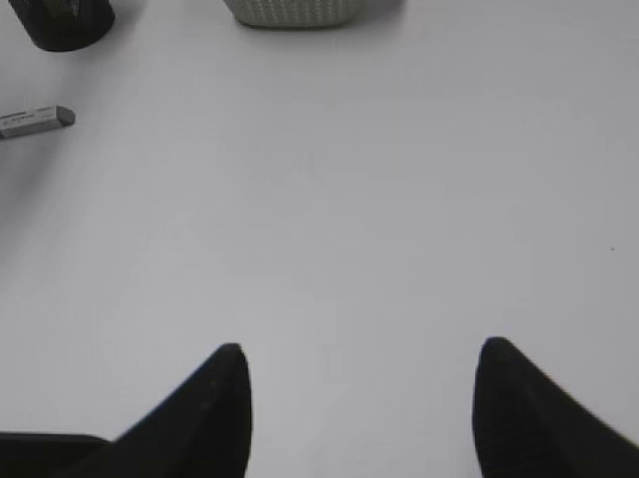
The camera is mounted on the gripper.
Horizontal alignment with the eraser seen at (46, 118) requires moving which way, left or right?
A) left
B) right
A
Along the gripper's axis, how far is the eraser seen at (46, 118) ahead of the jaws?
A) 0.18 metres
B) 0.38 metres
B
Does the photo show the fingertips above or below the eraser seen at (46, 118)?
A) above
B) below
B
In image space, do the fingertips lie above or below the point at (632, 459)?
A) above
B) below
A
